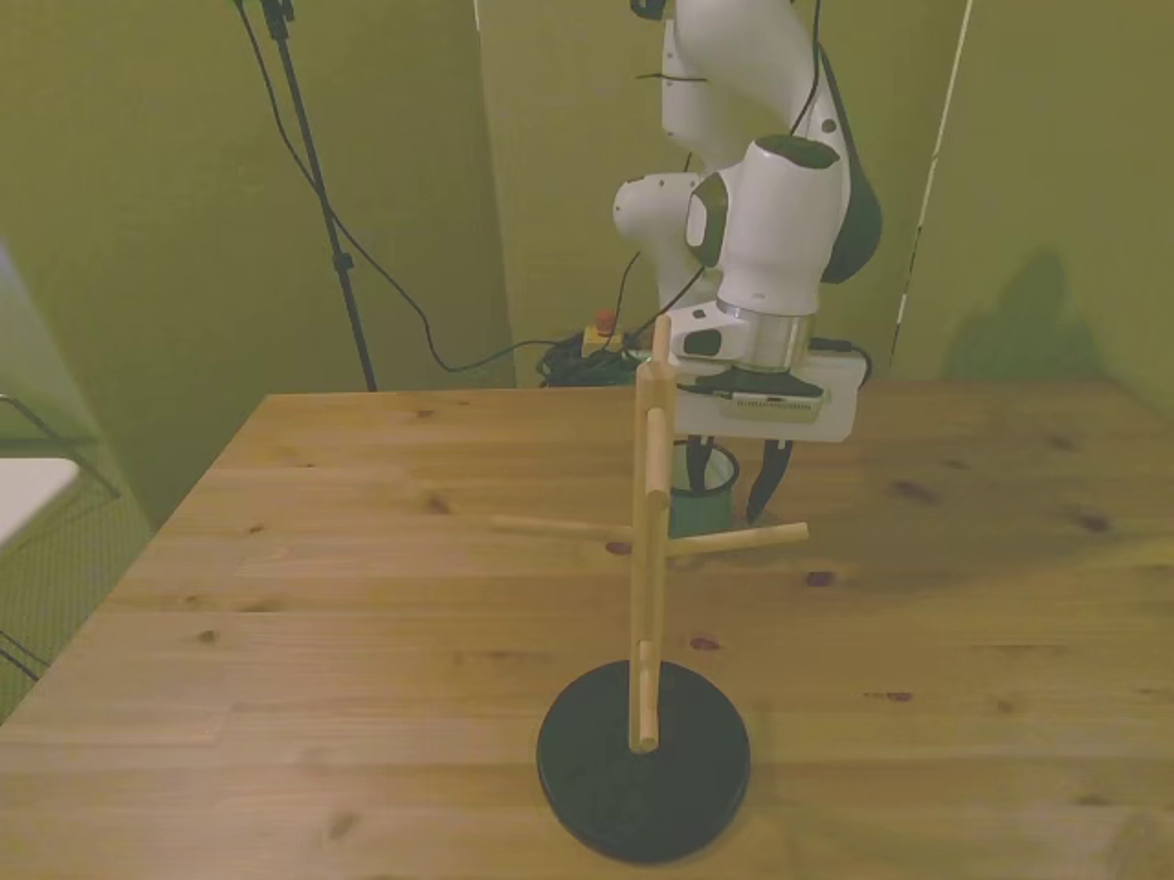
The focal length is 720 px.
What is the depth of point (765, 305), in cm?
58.3
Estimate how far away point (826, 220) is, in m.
0.56
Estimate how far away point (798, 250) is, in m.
0.56
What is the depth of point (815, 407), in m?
0.65
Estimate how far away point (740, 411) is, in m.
0.65
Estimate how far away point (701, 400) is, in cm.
64.4
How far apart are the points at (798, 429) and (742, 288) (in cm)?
15.0
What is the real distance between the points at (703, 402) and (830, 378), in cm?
11.3
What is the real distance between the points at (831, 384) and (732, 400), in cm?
8.8
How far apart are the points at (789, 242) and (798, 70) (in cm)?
24.6
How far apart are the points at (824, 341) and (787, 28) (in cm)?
30.9
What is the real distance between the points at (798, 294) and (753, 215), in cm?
7.4
